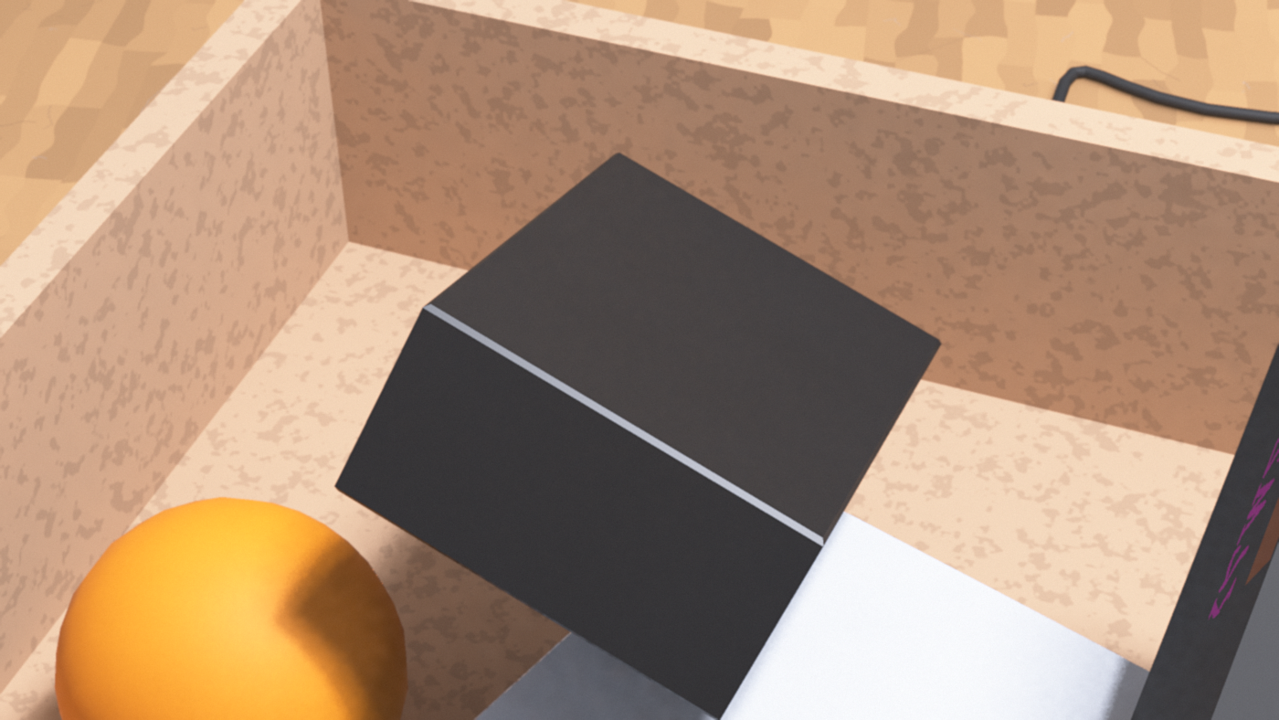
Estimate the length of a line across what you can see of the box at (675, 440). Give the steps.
Physical size: about 7.1 cm
Edge pixels: (435, 298), (831, 532)
Apparent size = sqrt((831 - 435)^2 + (532 - 298)^2) = 460 px
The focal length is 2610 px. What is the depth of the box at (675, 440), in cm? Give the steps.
Distance = focal length * physical size / apparent size = 2610 * 7.1 / 460 = 40.3 cm
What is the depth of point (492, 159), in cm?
57.9
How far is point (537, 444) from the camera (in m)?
0.403
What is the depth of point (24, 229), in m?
0.623
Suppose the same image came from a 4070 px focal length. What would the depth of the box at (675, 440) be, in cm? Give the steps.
Distance = focal length * physical size / apparent size = 4070 * 7.1 / 460 = 62.8 cm
